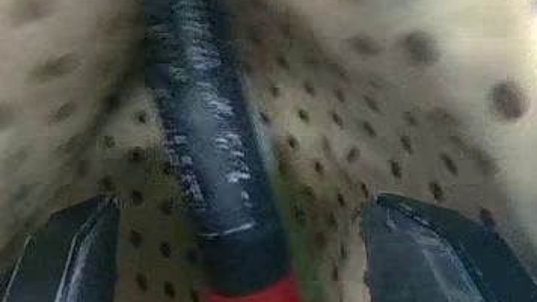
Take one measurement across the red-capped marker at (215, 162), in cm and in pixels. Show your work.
Actual span ≈ 1.4 cm
Endpoints: (179, 172), (259, 151)
Span in the image = √((259 - 179)² + (172 - 151)²) = 83 px
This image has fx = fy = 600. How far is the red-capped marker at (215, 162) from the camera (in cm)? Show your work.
Depth = focal length · actual span / span in the image = 600 · 1.4 / 83 = 10.1 cm
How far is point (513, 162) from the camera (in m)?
0.071
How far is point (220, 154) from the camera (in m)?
0.097
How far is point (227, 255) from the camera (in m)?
0.103
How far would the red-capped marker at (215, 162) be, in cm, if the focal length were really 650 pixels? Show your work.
Depth = focal length · actual span / span in the image = 650 · 1.4 / 83 = 11.0 cm
